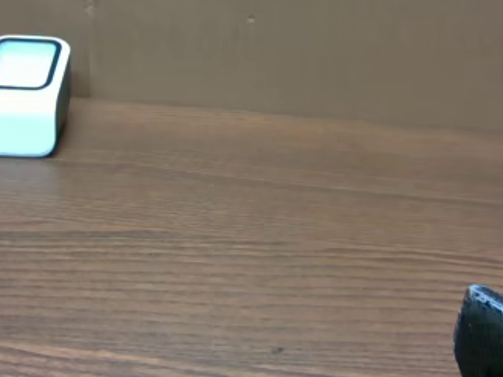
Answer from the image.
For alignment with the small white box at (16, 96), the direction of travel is left.
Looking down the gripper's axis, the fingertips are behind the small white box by 37 centimetres.
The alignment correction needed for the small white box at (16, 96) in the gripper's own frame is 19 centimetres left and 10 centimetres down.
